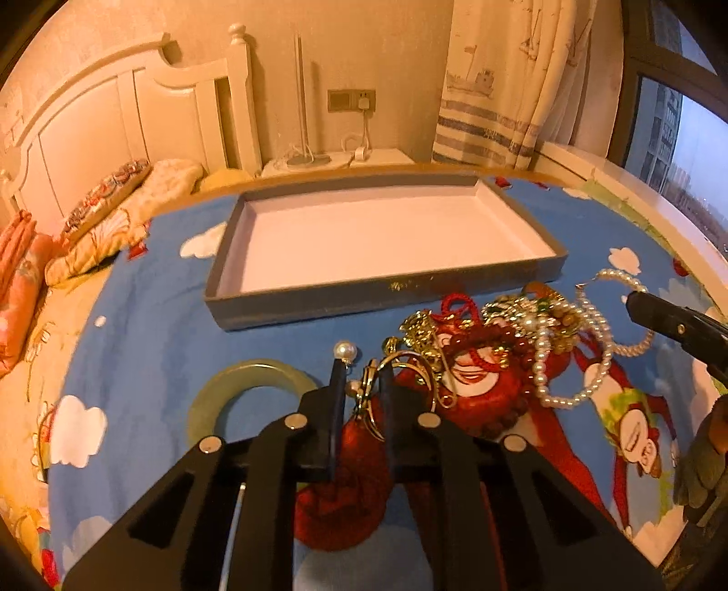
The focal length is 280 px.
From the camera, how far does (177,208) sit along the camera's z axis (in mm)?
326

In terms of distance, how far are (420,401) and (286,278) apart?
159 millimetres

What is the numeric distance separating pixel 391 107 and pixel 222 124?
630 millimetres

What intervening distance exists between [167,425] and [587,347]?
0.303m

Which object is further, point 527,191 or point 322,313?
point 527,191

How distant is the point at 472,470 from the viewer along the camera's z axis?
5.7cm

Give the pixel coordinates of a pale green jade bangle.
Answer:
(245,387)

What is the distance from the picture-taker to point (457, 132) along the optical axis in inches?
27.43

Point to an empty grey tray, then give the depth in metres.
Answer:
(387, 298), 0.187 metres

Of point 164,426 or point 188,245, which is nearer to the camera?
point 164,426

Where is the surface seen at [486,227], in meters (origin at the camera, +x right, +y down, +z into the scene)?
(0.134, -0.077, 0.276)

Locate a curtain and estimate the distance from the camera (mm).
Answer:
(495, 82), 560 mm

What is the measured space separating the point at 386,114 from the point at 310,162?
36.6 cm

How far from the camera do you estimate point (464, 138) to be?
69.5cm

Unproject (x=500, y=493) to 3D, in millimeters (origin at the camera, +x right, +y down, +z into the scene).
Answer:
(37, 52, 55)

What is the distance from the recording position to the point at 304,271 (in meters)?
0.223

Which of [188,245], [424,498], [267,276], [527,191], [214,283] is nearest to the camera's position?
[424,498]

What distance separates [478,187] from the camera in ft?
1.042

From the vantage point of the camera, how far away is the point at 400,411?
3.36 inches

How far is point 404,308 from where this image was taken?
0.645 ft
